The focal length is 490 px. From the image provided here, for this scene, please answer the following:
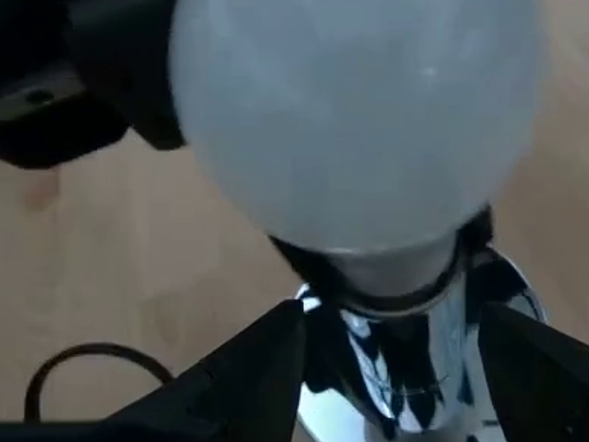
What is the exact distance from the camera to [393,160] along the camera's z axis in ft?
0.228

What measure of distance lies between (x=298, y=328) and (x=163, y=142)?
6.1 centimetres

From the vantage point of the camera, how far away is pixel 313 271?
4.63 inches

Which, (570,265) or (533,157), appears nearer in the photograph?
(570,265)

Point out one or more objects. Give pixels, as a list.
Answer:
- chrome socket [393, 374]

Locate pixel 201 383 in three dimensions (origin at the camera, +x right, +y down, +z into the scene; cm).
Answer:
(-1.3, 2.2, 6.9)

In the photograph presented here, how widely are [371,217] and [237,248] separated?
0.176 meters

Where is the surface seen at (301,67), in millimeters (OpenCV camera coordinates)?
(1, -20, 67)

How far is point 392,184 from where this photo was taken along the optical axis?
71 mm

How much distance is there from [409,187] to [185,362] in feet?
0.564

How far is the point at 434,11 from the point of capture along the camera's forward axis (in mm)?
64

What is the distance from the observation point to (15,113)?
0.133 metres

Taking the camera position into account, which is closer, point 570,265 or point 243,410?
point 243,410

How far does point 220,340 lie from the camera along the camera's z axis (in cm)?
21.9

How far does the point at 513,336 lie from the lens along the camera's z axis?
0.274ft

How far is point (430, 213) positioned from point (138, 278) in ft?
0.670

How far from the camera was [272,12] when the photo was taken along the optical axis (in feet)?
0.222

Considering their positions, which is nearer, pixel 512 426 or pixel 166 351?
pixel 512 426
